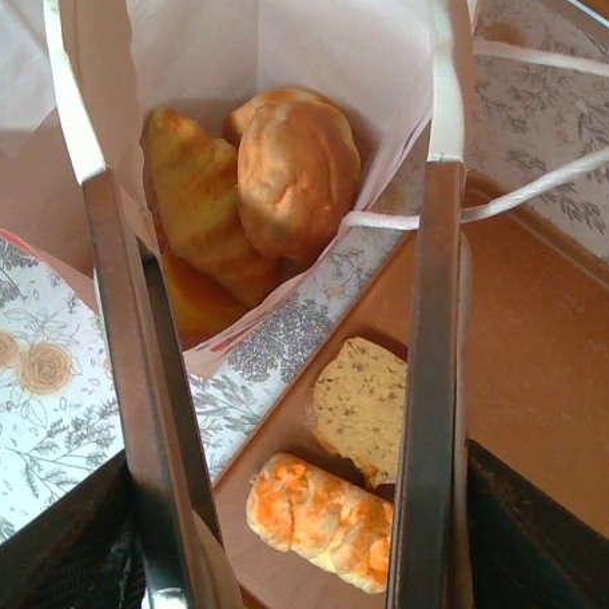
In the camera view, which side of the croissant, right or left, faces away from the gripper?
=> left
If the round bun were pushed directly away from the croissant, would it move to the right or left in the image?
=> right
